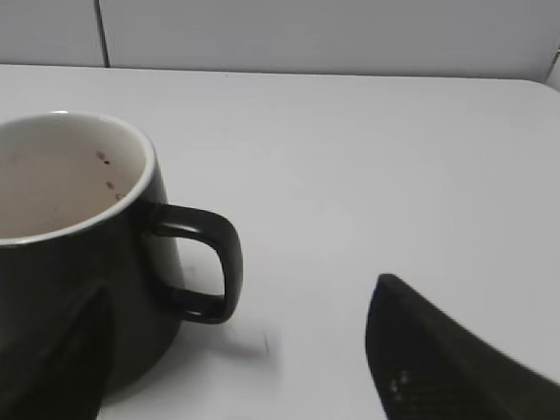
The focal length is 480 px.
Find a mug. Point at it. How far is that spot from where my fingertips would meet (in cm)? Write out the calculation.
Where the fingertips would meet: at (243, 318), depth: about 12.1 cm
Mug: at (51, 205), depth: about 22.0 cm
Ahead = object depth - fingertip depth = 22.0 - 12.1 = 9.9 cm
Right of the fingertips: about -8.8 cm
Down from the fingertips: about -3.1 cm
Total distance = sqrt(ahead^2 + right^2 + down^2) = sqrt(9.9^2 + (-8.8)^2 + (-3.1)^2) = 13.6 cm
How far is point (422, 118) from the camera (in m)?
0.367
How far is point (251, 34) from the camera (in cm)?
40.6
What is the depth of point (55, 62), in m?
0.427
